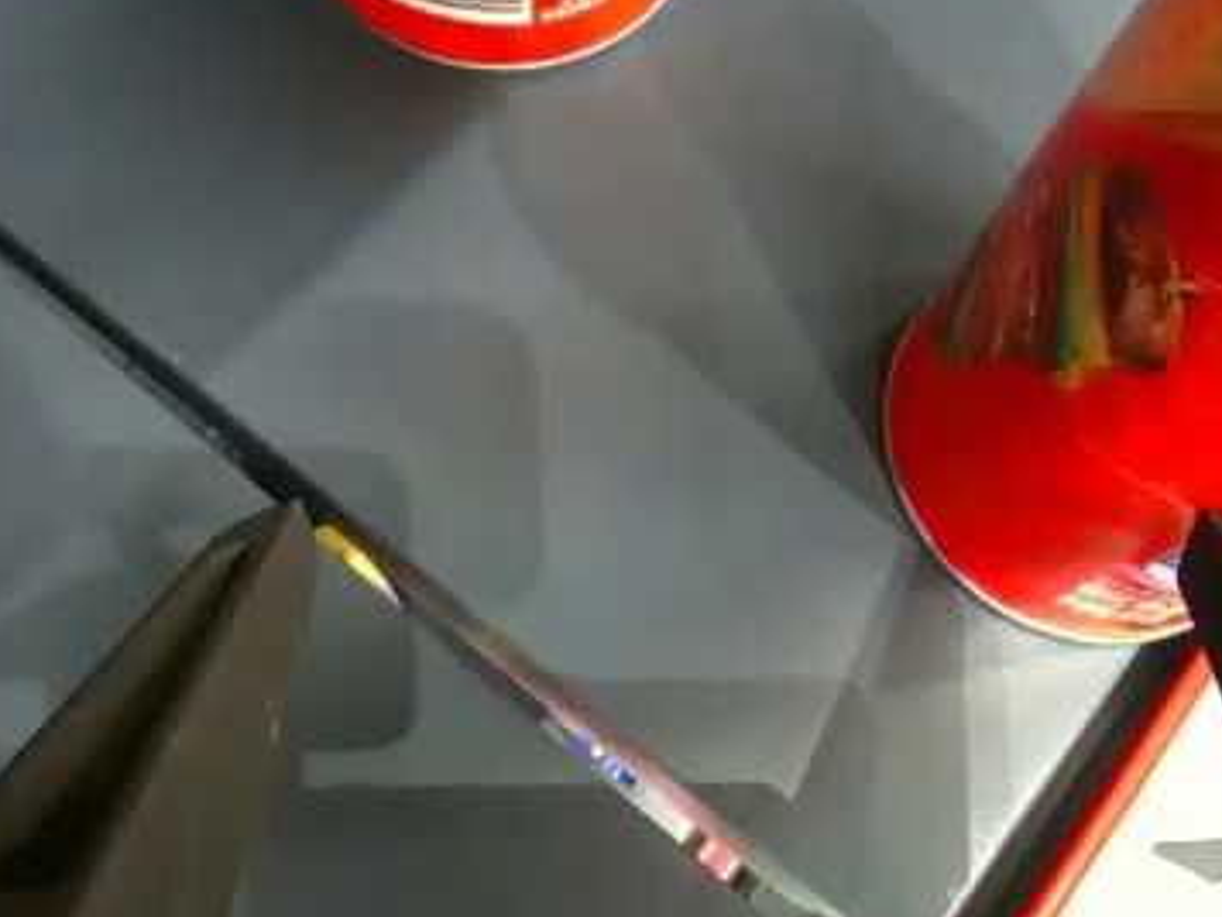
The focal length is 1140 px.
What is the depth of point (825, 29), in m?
0.20
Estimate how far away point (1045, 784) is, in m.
0.17
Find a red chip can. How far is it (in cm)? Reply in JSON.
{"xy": [485, 12], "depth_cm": 17.4}
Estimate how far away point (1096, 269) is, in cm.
11.8
